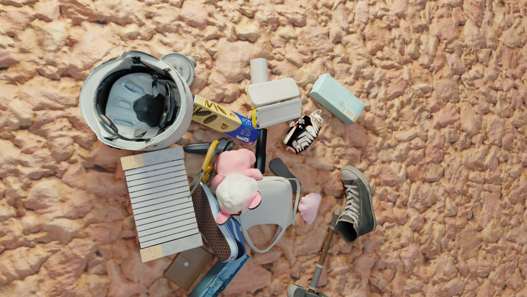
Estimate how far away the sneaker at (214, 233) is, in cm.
103.1
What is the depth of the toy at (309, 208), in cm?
115.6
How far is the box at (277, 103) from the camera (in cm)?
110.2
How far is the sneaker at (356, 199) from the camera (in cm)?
117.6
